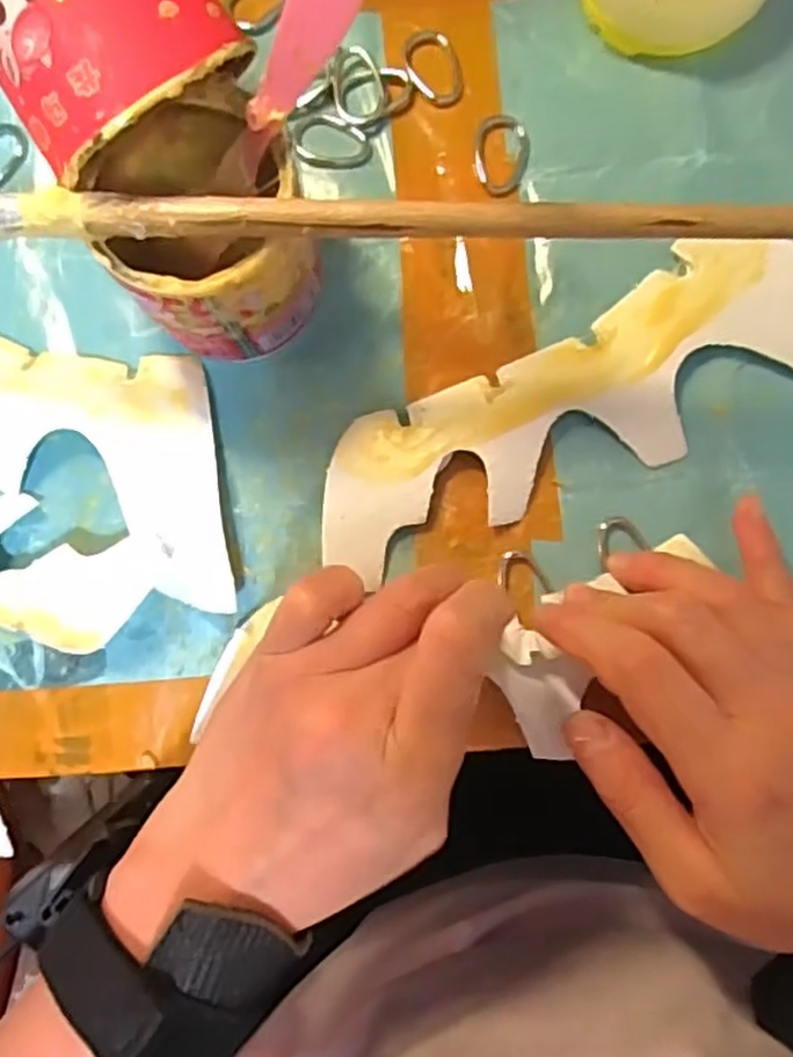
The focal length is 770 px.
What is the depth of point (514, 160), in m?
0.283
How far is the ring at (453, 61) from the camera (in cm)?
28.5
